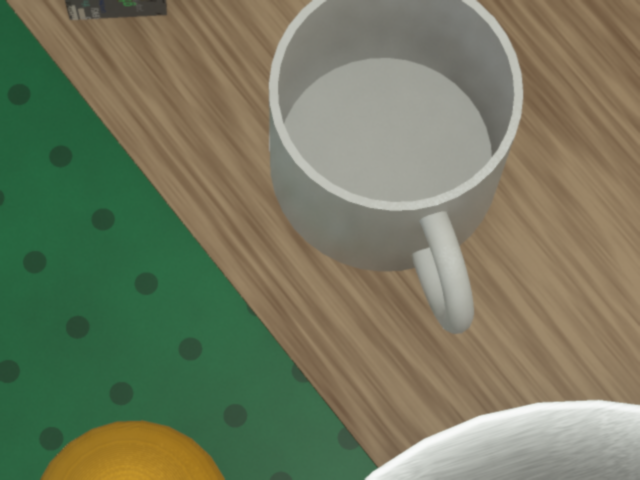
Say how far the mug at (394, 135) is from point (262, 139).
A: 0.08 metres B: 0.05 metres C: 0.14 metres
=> B
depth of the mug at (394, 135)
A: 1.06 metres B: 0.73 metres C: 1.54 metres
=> B
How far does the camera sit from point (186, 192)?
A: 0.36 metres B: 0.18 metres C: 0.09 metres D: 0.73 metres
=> D
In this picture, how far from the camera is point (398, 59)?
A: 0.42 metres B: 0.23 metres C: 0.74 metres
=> C
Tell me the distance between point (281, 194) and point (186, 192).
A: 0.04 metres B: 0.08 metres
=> A
